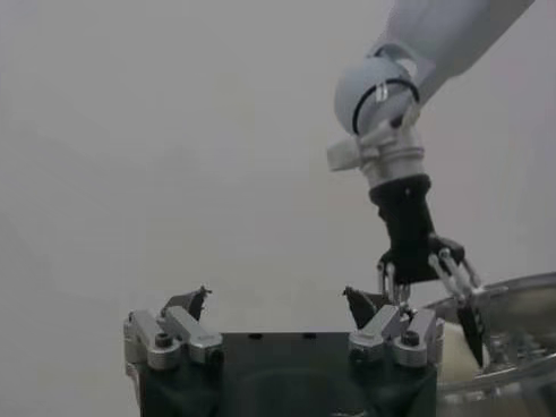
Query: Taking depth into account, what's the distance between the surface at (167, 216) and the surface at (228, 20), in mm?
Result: About 402 millimeters.
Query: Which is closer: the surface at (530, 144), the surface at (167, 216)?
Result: The surface at (167, 216).
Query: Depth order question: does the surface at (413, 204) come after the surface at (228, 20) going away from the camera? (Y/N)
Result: N.
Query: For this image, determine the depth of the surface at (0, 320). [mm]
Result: About 573 millimeters.
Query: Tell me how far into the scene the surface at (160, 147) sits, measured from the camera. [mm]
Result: About 663 millimeters.
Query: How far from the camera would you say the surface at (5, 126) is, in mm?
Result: About 608 millimeters.
